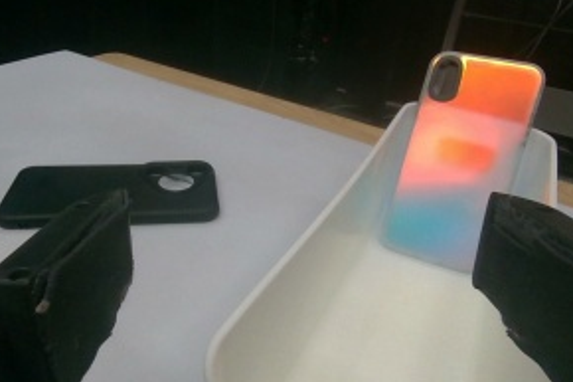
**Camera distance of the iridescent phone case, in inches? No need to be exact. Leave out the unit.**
12

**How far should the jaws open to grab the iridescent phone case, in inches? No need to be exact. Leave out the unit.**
3

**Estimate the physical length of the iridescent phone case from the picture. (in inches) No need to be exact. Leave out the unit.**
6

